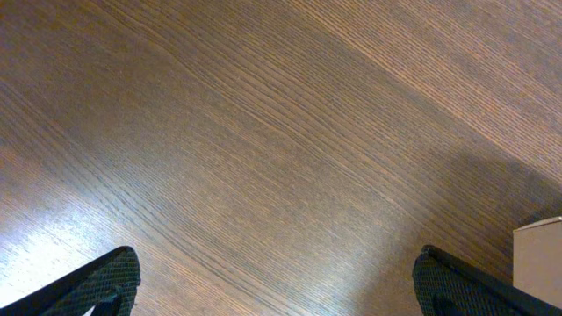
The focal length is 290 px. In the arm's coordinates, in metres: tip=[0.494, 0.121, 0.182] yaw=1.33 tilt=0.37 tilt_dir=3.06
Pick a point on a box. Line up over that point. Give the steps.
Box: pixel (537, 238)
Where the gripper would land: (292, 174)
Error right in the picture ≈ 0.211 m
Error up in the picture ≈ -0.044 m
Picture right, in the arm's axes = (cos(yaw), sin(yaw)) = (cos(1.33), sin(1.33)) = (0.238, 0.971)
Picture up, in the arm's axes = (-sin(yaw), cos(yaw)) = (-0.971, 0.238)
Move = error right × picture right + error up × picture up = 0.211 × (0.238, 0.971) + (-0.044) × (-0.971, 0.238) = (0.093, 0.194) m
New position = tip + move = (0.494, 0.121) + (0.093, 0.194) = (0.587, 0.315) m
Length of the move = √(0.093² + 0.194²) = 0.215 m
Already lined up (within 0.02 m)? 0.215 ≥ 0.02, so no
